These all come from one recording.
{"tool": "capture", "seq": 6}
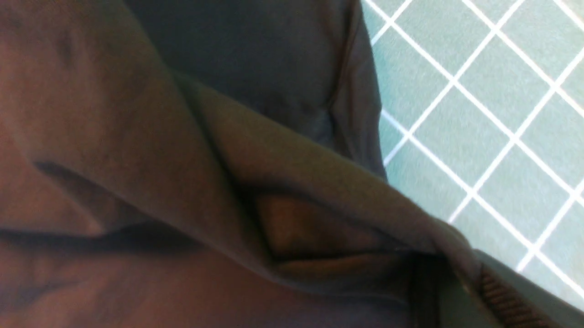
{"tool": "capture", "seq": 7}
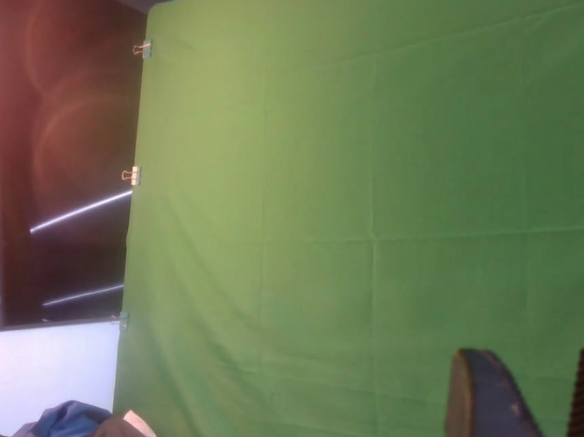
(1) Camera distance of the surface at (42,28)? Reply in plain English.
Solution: 124.4 cm from the camera.
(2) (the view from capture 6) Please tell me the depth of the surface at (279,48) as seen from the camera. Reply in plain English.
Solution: The surface at (279,48) sits about 22.2 cm away.
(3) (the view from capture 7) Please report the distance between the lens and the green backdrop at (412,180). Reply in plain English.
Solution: The green backdrop at (412,180) sits about 74.2 cm away.
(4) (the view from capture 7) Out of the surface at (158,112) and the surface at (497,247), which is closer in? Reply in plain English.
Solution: The surface at (497,247) is nearer.
